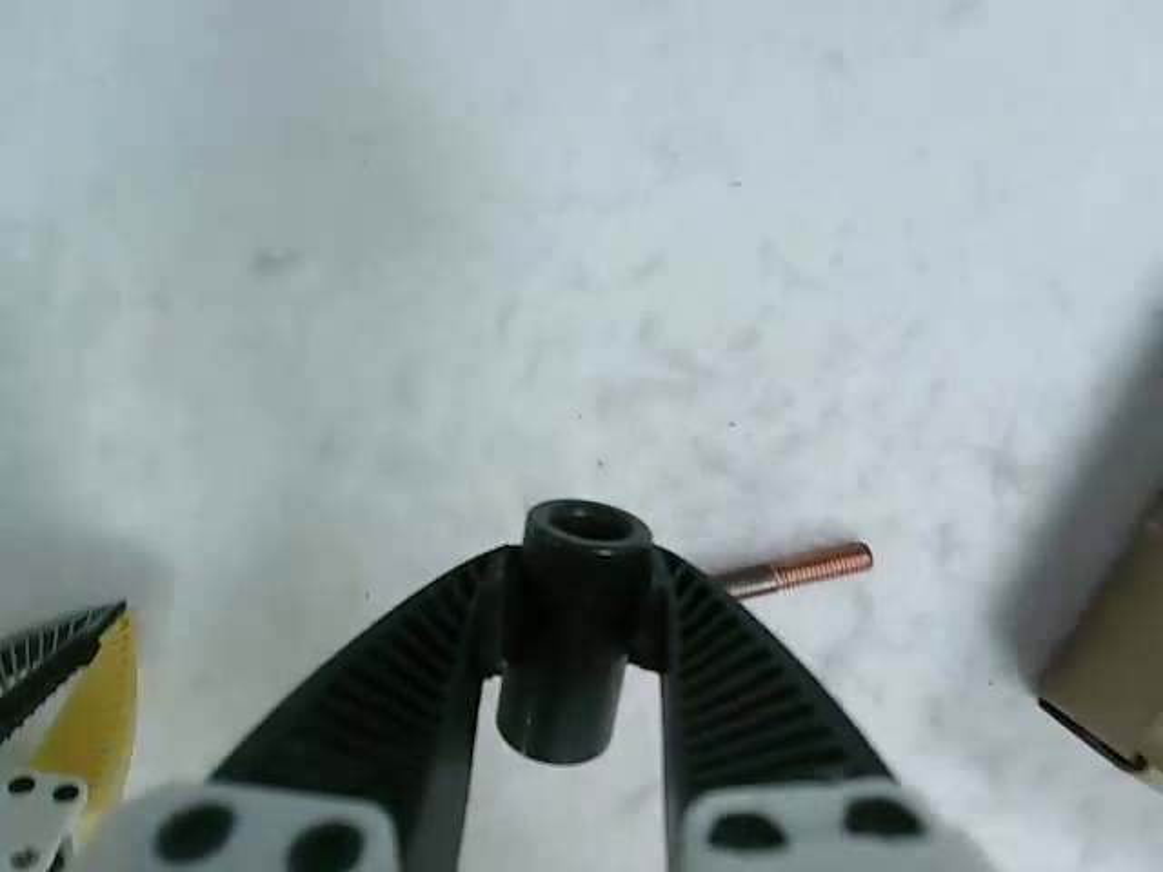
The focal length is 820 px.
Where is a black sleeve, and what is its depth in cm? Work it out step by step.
Pixel: (576, 654)
Edges: (540, 759), (604, 506)
Apparent span = sqrt((604 - 540)^2 + (759 - 506)^2) = 261 px
Real span: about 4.1 cm
Depth = focal length * real span / apparent span = 820 * 4.1 / 261 = 12.9 cm
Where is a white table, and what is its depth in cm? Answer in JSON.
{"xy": [362, 217], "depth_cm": 24.9}
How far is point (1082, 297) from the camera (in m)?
0.233
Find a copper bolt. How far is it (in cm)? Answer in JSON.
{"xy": [796, 571], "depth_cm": 24.0}
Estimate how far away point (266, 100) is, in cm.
24.9
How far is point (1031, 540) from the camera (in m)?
0.240
